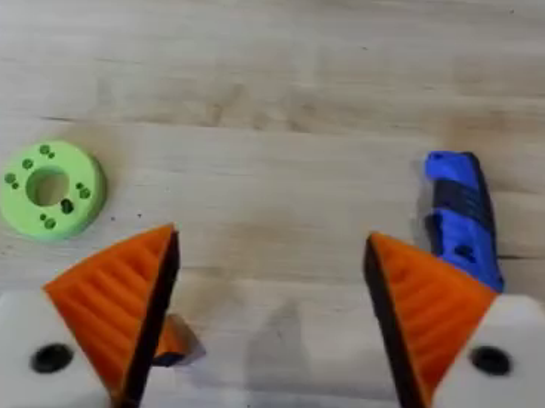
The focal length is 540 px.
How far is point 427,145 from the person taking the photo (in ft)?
1.62

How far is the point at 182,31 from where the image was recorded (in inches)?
21.23

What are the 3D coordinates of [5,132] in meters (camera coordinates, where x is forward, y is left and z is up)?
(0.510, 0.253, 0.068)

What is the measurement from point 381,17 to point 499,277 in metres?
0.27

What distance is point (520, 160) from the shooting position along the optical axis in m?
0.49

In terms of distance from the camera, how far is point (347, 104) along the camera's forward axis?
1.672 feet

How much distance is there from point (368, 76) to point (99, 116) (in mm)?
256

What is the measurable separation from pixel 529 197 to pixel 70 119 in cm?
42.3

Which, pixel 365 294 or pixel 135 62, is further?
pixel 135 62

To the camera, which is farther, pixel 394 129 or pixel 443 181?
pixel 394 129

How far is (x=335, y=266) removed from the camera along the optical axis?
0.46 meters

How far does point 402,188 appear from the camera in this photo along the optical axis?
483mm

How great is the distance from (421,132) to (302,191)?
0.12m

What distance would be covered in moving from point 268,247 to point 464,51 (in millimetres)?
266

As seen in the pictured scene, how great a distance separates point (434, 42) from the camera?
52.8cm

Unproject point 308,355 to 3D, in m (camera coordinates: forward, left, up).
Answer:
(0.442, -0.030, -0.125)

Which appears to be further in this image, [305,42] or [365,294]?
[305,42]

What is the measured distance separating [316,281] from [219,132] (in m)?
0.16

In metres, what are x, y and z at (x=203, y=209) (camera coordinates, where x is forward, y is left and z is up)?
(0.481, 0.061, -0.005)

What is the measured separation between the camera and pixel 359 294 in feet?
1.49

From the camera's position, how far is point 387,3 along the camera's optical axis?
54.3 centimetres
